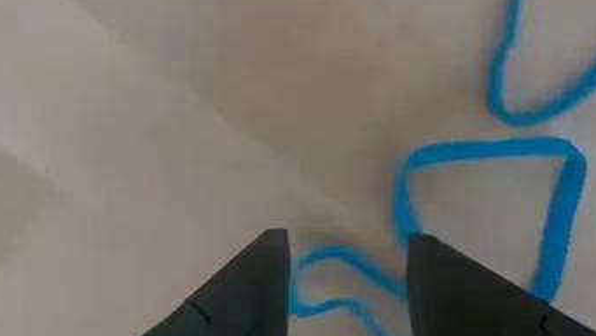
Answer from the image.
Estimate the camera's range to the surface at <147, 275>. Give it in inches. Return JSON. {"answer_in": 7}
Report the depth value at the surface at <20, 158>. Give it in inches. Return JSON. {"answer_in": 6}
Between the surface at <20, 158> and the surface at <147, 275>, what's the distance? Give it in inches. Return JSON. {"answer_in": 2}
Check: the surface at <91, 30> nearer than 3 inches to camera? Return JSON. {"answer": false}
